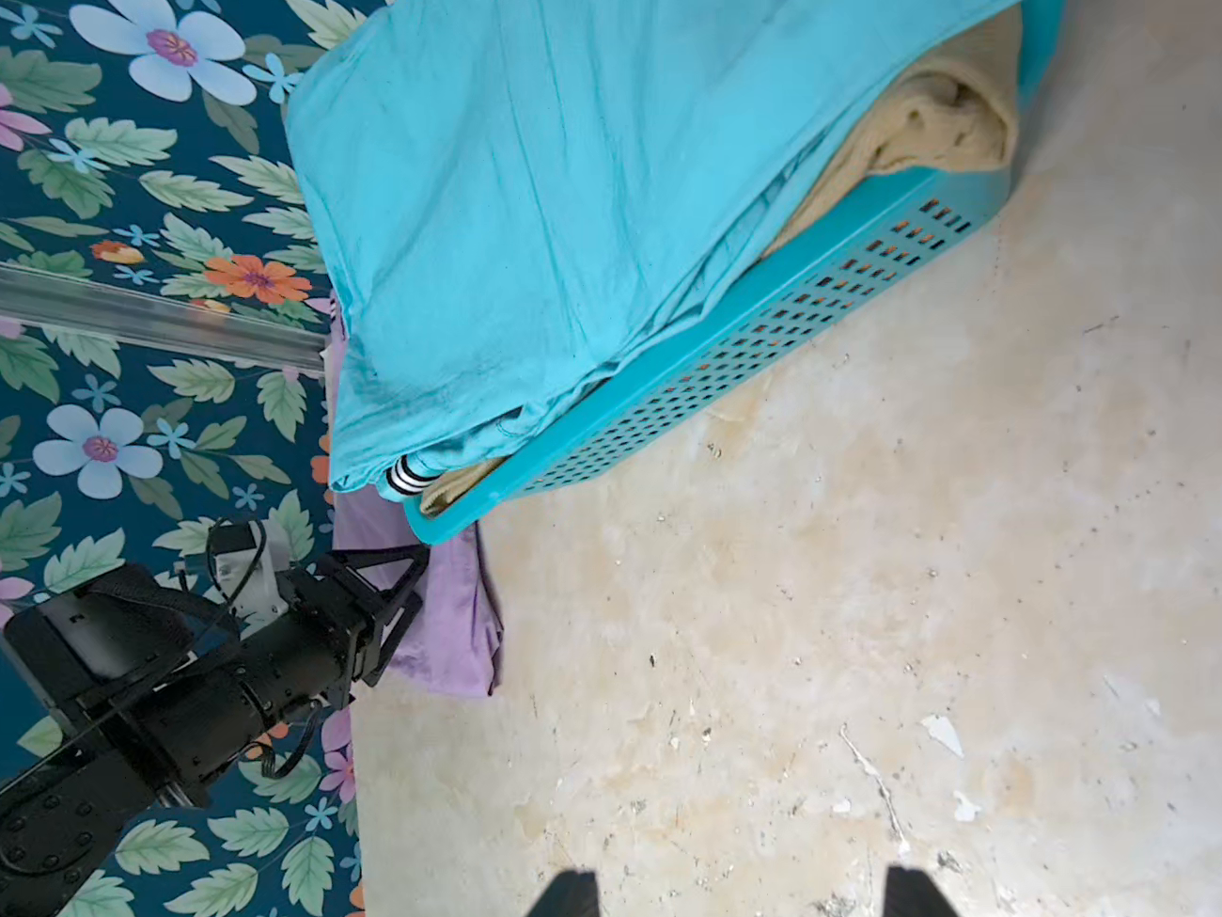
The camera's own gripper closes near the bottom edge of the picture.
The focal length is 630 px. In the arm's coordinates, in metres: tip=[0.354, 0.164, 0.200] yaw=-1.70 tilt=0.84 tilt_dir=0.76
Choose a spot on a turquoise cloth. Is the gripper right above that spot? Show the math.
Turquoise cloth: at (558, 156)
Where the gripper would land: (1036, 709)
Error right in the image ≈ -0.131 m
Error up in the image ≈ 0.191 m
Image right, in the arm's axes = (cos(yaw), sin(yaw)) = (cos(-1.70), sin(-1.70)) = (-0.129, -0.992)
Image up, in the arm's axes = (-sin(yaw), cos(yaw)) = (0.992, -0.129)
Move = error right × image right + error up × image up = -0.131 × (-0.129, -0.992) + 0.191 × (0.992, -0.129) = (0.206, 0.105) m
New position = tip + move = (0.354, 0.164) + (0.206, 0.105) = (0.560, 0.269) m
Distance to move = √(0.206² + 0.105²) = 0.231 m
Lined up (within 0.02 m)? 0.231 ≥ 0.02, so no
